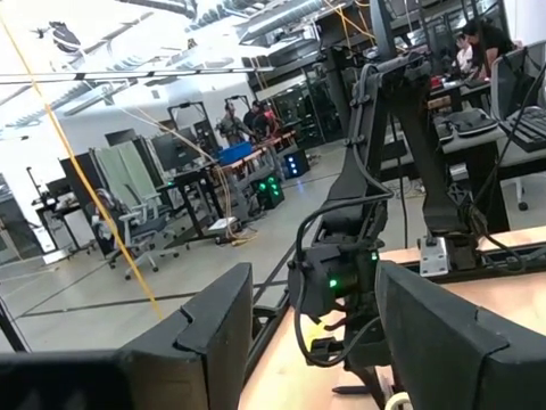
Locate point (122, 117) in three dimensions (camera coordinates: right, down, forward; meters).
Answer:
(-2.208, -1.275, 5.430)

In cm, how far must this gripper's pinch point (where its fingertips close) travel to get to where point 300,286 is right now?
33.6

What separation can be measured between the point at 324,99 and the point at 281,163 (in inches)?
47.26

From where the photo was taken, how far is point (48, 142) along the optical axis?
5413 mm

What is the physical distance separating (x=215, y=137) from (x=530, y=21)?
172.26 inches

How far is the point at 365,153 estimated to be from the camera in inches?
18.79

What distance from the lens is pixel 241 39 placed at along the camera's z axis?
5.476m

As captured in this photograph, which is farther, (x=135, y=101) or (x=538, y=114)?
(x=135, y=101)

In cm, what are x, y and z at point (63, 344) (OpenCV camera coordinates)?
(-184.5, 122.6, 323.3)

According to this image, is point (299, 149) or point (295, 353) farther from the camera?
point (299, 149)

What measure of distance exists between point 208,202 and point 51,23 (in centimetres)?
281.4

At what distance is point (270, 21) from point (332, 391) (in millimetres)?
5639

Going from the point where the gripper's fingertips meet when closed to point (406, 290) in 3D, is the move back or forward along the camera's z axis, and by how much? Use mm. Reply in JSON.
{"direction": "back", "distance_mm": 25}

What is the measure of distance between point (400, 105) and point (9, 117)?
6.191 m

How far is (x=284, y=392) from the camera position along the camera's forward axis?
0.564m

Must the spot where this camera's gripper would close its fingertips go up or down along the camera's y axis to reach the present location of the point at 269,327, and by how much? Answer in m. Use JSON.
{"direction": "down", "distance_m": 0.223}

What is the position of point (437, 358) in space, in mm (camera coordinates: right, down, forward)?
(32, 30, 71)

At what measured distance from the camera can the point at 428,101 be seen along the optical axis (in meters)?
0.554

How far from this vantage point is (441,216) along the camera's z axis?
649 mm

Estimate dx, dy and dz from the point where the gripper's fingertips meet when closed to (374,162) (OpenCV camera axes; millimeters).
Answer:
(123, -77, 376)

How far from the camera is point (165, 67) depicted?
5.358 m

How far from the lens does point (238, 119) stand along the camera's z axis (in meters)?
5.637

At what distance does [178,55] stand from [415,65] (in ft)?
17.865

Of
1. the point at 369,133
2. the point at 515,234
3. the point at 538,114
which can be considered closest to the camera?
the point at 369,133

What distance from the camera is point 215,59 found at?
219.53 inches

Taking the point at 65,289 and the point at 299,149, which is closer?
the point at 65,289

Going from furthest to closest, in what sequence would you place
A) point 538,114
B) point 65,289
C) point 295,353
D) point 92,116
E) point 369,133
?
point 92,116, point 65,289, point 538,114, point 295,353, point 369,133
